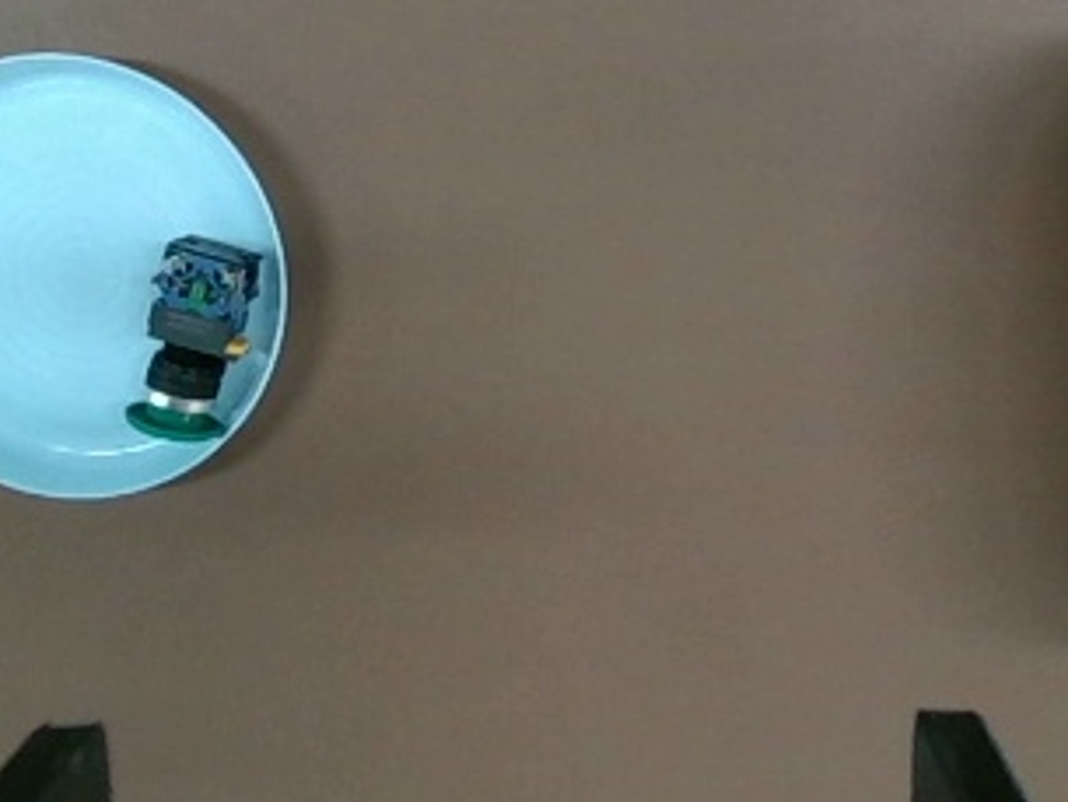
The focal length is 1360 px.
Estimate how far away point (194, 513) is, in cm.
58.6
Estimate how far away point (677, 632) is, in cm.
58.2
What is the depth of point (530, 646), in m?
0.587
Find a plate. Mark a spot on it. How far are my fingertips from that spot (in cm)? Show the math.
Where the fingertips would meet: at (521, 742), depth ~ 16.4 cm
Plate: at (15, 211), depth ~ 56.6 cm
Ahead = object depth - fingertip depth = 56.6 - 16.4 = 40.2 cm
Right of the fingertips ~ -23.7 cm
Down from the fingertips ~ -6.9 cm
Distance = sqrt(ahead**2 + right**2 + down**2) = sqrt(40.2**2 + (-23.7)**2 + (-6.9)**2) = 47.2 cm
